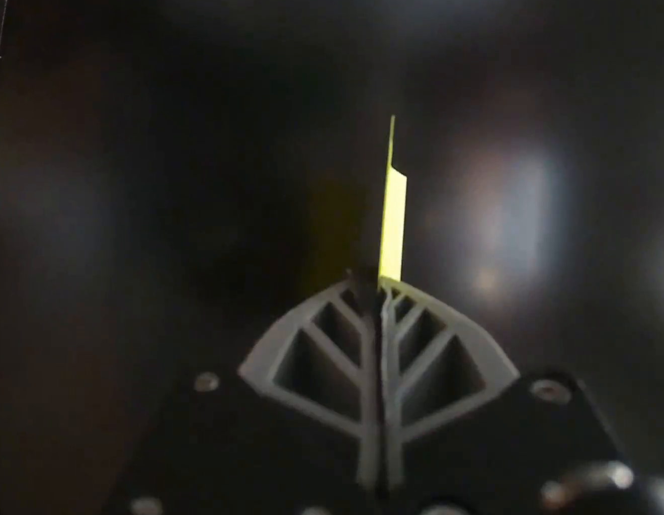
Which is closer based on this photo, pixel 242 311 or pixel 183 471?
pixel 183 471

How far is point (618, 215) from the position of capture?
229mm

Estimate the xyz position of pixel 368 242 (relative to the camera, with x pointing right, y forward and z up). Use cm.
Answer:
(1.5, 21.3, 0.5)

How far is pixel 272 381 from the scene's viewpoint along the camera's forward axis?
0.256 ft

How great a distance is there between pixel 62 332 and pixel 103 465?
57mm

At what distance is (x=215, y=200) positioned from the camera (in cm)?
20.3

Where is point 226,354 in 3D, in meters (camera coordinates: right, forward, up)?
(-0.043, 0.209, -0.040)

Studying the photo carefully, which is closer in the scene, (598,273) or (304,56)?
(304,56)

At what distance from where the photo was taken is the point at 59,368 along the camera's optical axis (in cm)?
20.0

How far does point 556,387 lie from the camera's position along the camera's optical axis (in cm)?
7.3

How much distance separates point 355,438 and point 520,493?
0.070ft

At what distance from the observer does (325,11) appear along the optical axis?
201mm

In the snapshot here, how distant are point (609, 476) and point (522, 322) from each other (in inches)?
6.94

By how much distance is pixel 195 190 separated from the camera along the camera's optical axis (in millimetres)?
201

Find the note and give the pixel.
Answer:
(392, 219)

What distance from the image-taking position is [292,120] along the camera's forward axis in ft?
0.670

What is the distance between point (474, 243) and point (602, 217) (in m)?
0.070

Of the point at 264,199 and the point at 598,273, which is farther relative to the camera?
the point at 598,273
